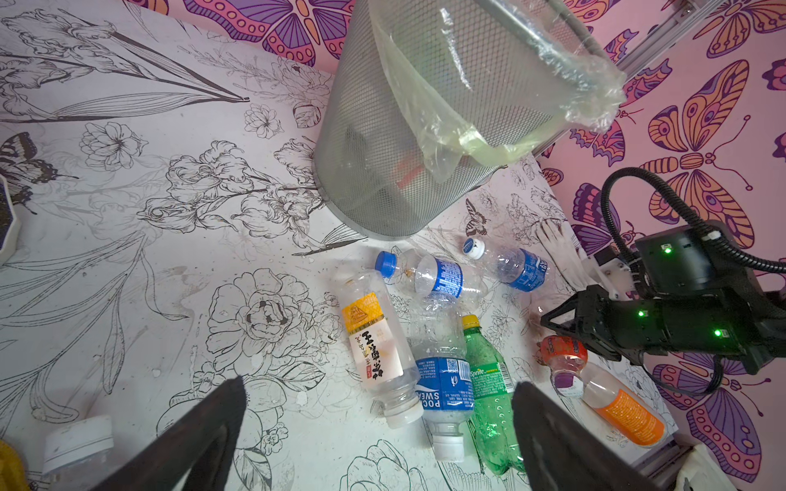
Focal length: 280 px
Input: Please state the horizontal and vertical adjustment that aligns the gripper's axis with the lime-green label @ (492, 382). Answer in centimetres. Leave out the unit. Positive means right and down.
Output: (13, 19)
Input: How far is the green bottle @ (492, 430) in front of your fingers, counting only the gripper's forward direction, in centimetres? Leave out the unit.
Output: 12
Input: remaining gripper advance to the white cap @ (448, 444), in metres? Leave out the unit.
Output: 0.10
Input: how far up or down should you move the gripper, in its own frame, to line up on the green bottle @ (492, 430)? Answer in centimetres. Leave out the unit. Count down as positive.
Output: 23
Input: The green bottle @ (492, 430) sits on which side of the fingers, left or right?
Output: right
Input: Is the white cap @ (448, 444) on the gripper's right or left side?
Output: right
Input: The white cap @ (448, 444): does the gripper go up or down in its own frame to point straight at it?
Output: down
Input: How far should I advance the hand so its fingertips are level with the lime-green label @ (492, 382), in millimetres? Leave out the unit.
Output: 153
